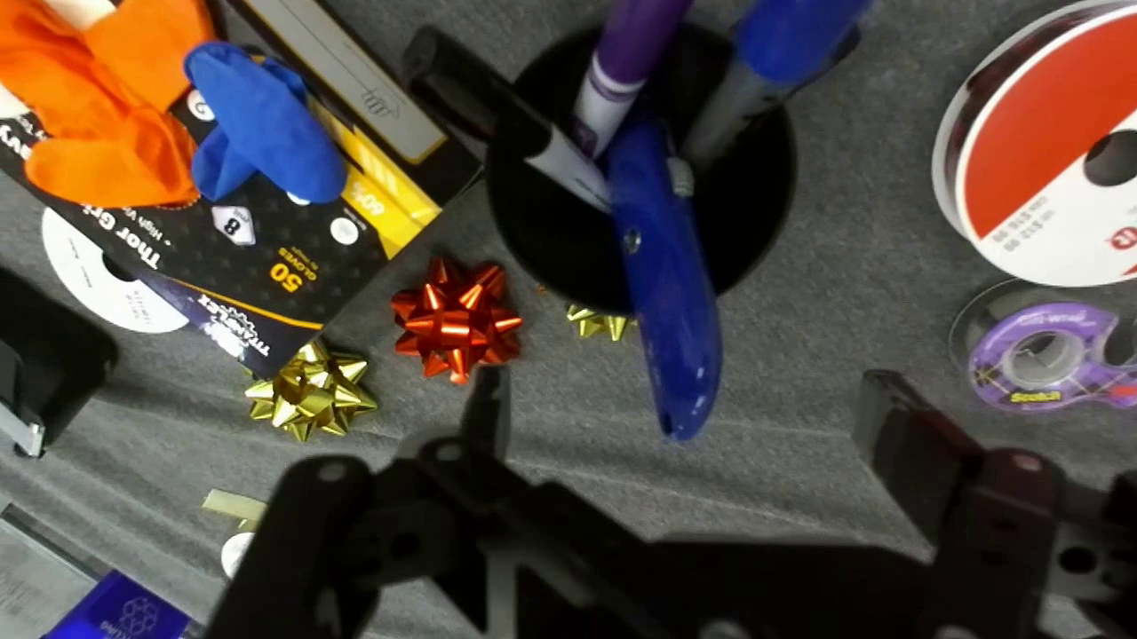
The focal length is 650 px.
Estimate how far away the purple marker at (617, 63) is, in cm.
14.3
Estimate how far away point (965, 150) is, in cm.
22.8
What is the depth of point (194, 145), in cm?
23.7
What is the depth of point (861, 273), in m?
0.285
